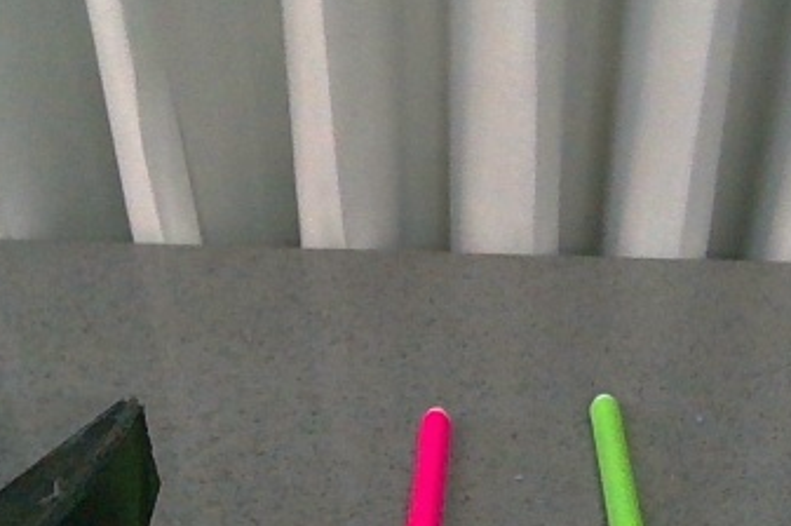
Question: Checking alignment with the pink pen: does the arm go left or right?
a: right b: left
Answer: b

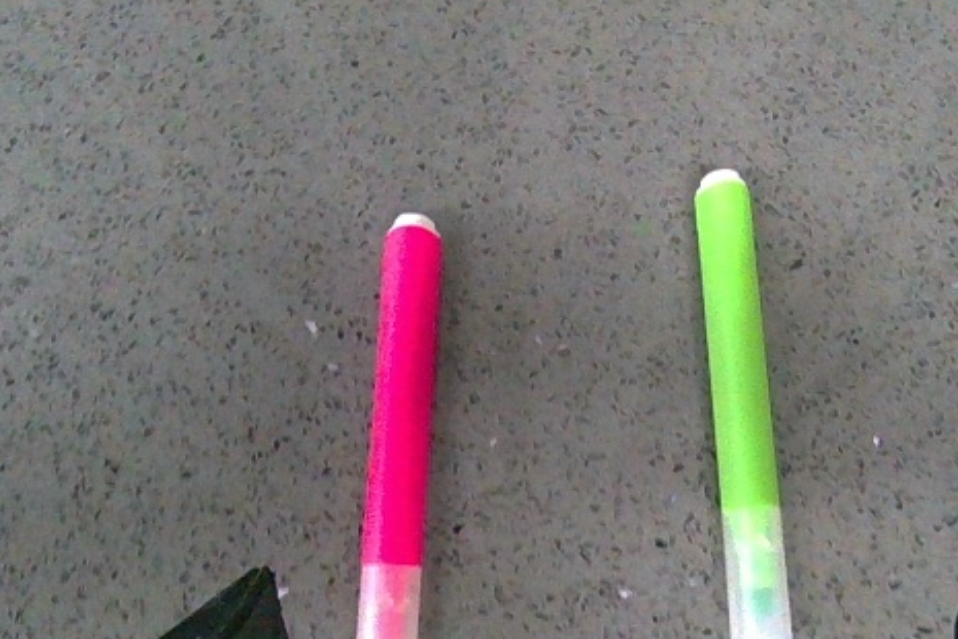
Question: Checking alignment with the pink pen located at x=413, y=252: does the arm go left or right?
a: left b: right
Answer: a

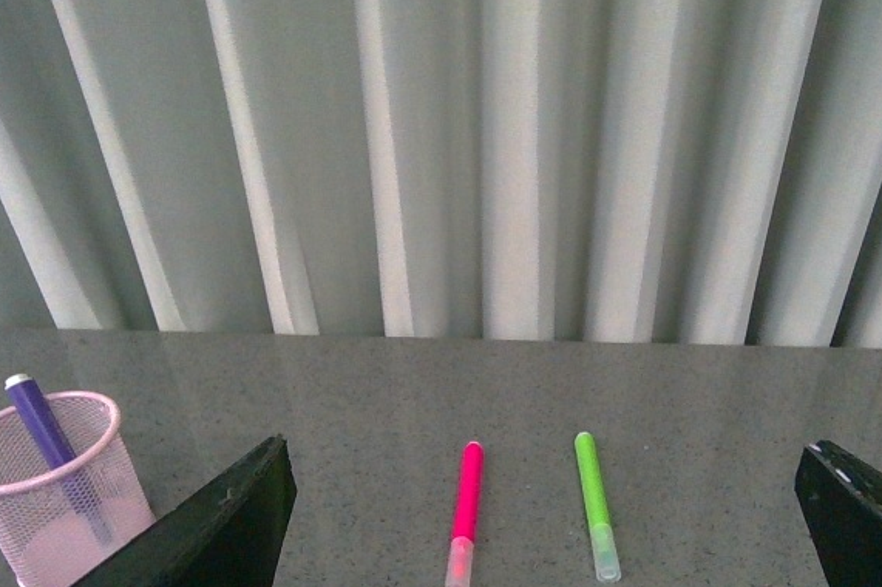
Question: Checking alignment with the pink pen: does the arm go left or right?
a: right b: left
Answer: b

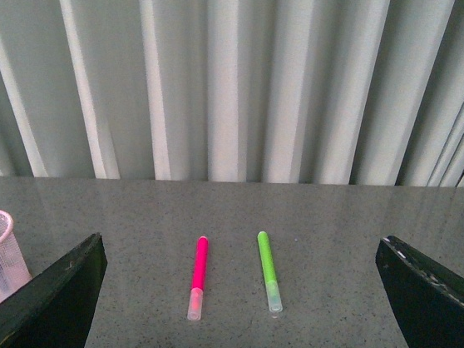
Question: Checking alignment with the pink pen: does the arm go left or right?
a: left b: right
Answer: a

